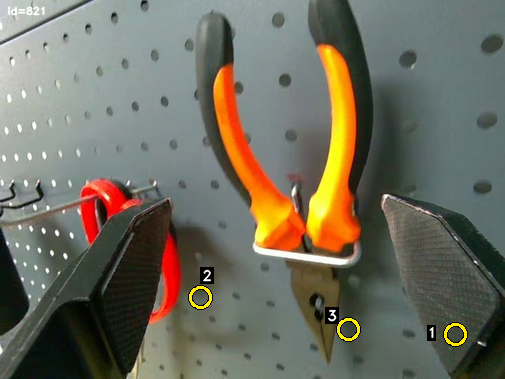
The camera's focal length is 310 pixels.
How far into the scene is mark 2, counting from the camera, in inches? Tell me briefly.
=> Approximately 8.2 in.
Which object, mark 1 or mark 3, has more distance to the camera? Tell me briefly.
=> Looks like mark 3.
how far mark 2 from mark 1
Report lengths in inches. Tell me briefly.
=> Best guess: 6.5 in.
